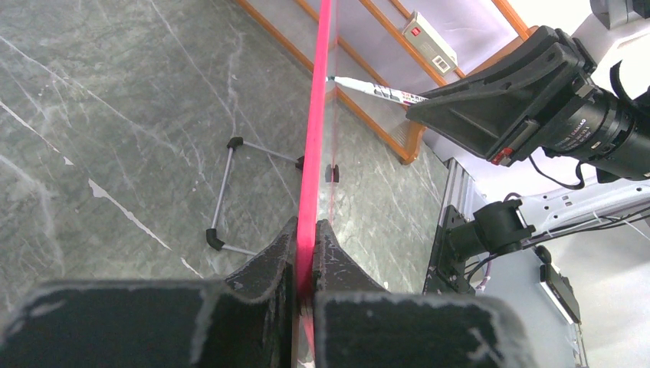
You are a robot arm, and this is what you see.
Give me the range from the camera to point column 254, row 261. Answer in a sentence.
Point column 254, row 261 has a depth from the camera of 9.5 cm.

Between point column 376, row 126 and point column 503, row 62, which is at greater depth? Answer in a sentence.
Of point column 376, row 126 and point column 503, row 62, the one sitting further away is point column 376, row 126.

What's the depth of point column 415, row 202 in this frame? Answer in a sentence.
From where the picture was taken, point column 415, row 202 is about 65.3 cm away.

